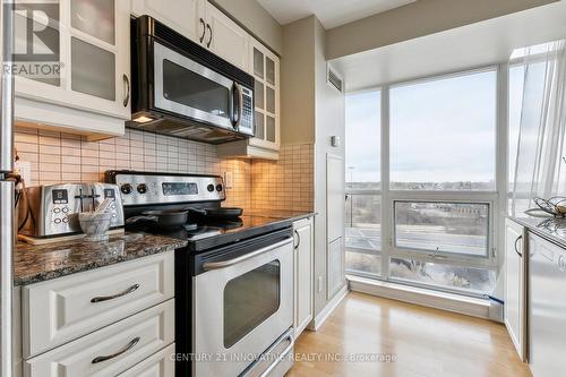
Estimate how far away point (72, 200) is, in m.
0.979
